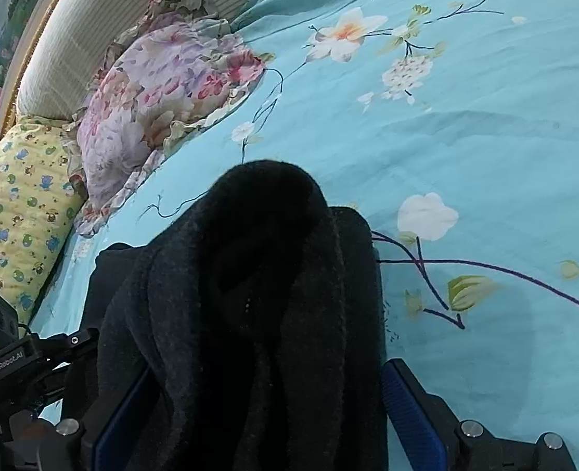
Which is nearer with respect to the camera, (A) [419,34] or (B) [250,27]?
(A) [419,34]

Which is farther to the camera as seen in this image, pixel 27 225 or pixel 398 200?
pixel 27 225

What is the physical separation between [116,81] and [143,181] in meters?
0.21

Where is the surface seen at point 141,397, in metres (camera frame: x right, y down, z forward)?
(-0.048, 0.051, 0.085)

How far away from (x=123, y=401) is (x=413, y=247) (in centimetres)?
13.0

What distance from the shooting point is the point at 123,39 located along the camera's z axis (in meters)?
0.45

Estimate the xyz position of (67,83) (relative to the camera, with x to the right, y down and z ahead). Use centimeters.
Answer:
(-47.9, -36.1, 52.6)

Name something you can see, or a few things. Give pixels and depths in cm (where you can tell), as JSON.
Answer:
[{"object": "pants", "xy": [261, 339]}, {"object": "floral pillow", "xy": [158, 98], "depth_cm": 43.6}, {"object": "yellow patterned pillow", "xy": [3, 225], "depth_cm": 48.9}]

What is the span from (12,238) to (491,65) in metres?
0.80

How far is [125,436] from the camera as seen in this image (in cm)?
7.0

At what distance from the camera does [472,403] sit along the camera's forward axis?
0.09 m

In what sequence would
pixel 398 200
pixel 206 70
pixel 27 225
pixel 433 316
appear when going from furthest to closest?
1. pixel 27 225
2. pixel 206 70
3. pixel 398 200
4. pixel 433 316

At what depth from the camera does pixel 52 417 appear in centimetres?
28.5

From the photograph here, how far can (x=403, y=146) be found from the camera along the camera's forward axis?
0.18 meters

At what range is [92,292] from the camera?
23.3 cm

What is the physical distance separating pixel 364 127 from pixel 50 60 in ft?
2.31

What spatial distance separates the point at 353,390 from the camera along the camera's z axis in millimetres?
102

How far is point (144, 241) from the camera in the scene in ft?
1.15
